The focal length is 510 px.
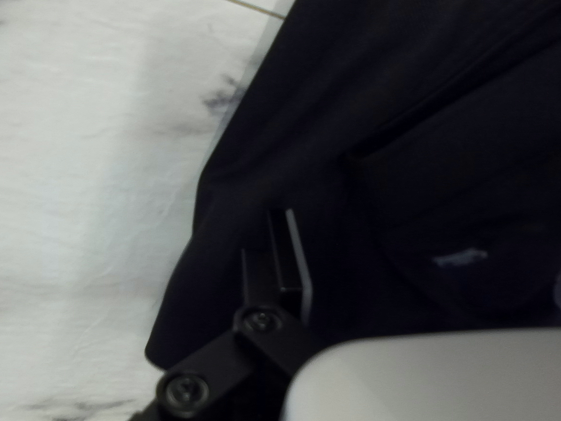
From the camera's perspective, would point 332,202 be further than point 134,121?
Yes

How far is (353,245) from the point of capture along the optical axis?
20.7 cm

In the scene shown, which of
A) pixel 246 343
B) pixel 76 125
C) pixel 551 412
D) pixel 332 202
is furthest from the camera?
pixel 332 202

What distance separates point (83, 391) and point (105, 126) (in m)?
0.137

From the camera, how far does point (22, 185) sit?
15.3 centimetres

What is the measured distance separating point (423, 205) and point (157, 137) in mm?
110

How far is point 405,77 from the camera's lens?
0.170 metres

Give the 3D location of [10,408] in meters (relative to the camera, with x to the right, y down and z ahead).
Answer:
(-0.121, 0.089, 0.215)

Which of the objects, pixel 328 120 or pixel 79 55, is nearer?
pixel 79 55

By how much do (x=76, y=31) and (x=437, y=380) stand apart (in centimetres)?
12.1

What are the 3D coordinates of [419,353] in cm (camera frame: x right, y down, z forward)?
(2.0, 2.1, 7.8)

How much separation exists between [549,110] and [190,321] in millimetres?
159

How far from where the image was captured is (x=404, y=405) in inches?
2.73

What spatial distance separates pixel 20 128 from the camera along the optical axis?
0.142m

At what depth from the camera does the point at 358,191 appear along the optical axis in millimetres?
193

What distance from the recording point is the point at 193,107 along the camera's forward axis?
0.521 feet

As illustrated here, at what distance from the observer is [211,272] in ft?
0.581

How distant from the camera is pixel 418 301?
9.27 inches

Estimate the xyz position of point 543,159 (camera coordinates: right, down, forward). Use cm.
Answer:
(10.8, -2.1, 22.5)

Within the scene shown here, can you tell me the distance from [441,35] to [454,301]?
12.5 centimetres

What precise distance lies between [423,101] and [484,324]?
0.403 feet

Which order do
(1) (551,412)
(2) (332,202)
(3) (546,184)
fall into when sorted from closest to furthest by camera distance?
1. (1) (551,412)
2. (2) (332,202)
3. (3) (546,184)

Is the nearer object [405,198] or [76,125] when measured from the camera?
[76,125]
